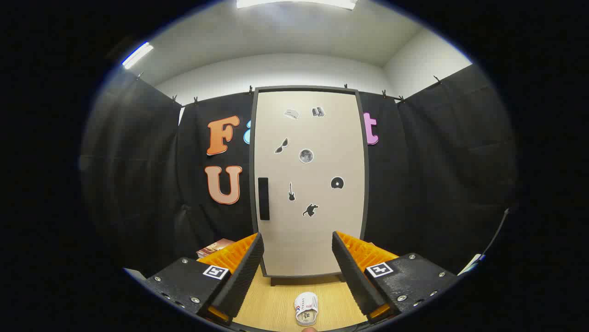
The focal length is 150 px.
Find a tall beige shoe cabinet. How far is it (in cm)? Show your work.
Pixel: (307, 184)
Edge pixels: (253, 183), (367, 178)
Size in pixels = √((367 - 253)² + (183 - 178)²) = 114 px
Real size ≈ 34.3 cm
Depth = focal length × real size / size in pixels = 150 × 34.3 / 114 = 45.1 cm
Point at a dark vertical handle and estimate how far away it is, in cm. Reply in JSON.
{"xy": [263, 198], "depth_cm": 41.6}
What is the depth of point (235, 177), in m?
0.953
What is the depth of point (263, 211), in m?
0.416
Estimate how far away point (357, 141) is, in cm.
43.6
